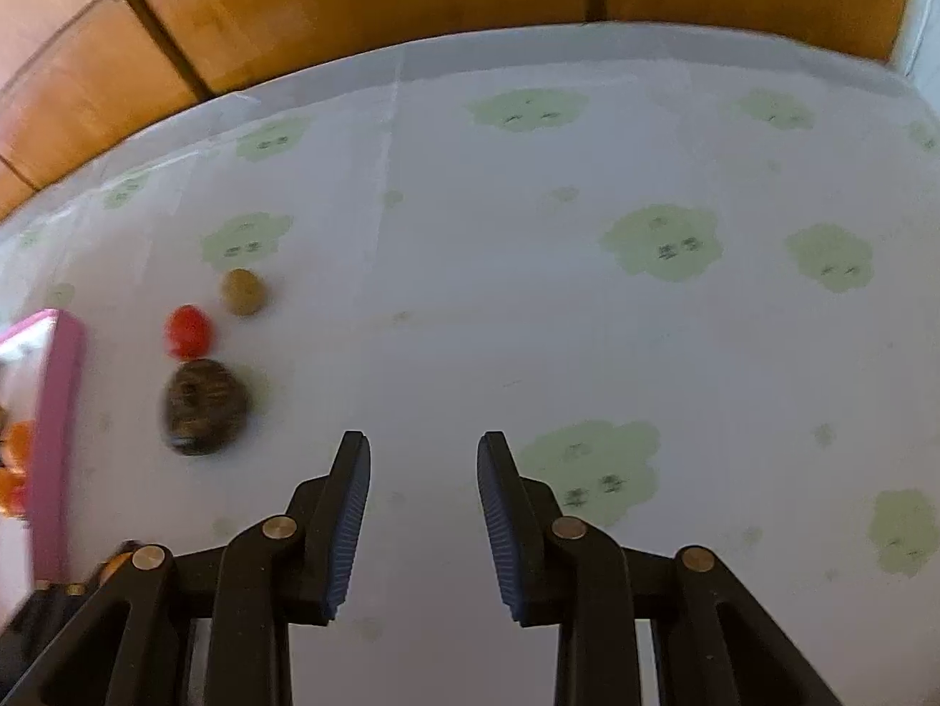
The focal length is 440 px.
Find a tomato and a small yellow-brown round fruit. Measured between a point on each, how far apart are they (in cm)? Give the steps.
Tomato: pixel (187, 326), depth ≈ 20.8 cm
Small yellow-brown round fruit: pixel (243, 290), depth ≈ 21.2 cm
Offset across the image ≈ 3.7 cm
Depth offset = 21.2 - 20.8 = 0.4 cm
Straight-line distance = sqrt(offset across the image^2 + depth offset^2) = sqrt(3.7^2 + 0.4^2) = 3.7 cm
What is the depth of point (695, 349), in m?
0.160
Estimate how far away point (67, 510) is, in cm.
19.6
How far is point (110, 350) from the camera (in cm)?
24.1
